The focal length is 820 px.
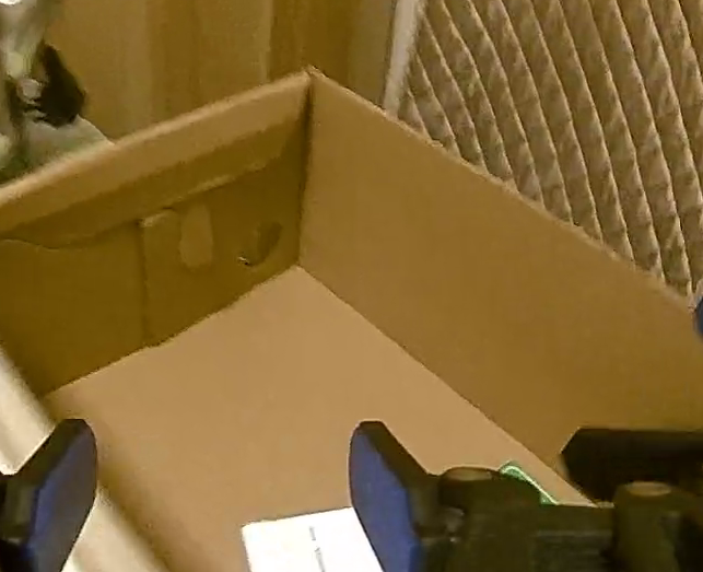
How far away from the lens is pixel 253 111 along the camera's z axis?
37.3 cm

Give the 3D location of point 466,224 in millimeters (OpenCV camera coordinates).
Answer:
(52, -27, 366)

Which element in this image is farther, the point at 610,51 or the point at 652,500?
the point at 610,51

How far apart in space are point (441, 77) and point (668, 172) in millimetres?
262

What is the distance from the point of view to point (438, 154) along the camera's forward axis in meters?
0.358

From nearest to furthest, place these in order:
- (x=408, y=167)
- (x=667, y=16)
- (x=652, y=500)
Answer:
(x=652, y=500) → (x=408, y=167) → (x=667, y=16)

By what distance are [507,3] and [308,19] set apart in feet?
0.713

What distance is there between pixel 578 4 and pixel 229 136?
45.2 centimetres

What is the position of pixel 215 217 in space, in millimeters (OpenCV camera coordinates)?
(-66, -34, 396)

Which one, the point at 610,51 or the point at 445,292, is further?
the point at 610,51

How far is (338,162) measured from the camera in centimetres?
41.1

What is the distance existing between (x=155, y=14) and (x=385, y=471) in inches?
25.23

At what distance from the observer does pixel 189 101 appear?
0.768 m

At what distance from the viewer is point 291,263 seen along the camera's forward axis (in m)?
0.471

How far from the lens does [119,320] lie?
15.33 inches

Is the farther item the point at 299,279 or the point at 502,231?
the point at 299,279

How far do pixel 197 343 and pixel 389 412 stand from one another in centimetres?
10.7

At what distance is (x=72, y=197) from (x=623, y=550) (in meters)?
0.287

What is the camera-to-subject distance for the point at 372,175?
0.397 metres

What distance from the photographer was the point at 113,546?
0.730ft

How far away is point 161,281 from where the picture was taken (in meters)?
0.394

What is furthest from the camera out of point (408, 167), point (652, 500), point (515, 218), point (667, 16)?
point (667, 16)

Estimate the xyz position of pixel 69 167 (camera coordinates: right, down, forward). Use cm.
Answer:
(-11.5, -4.8, 31.9)
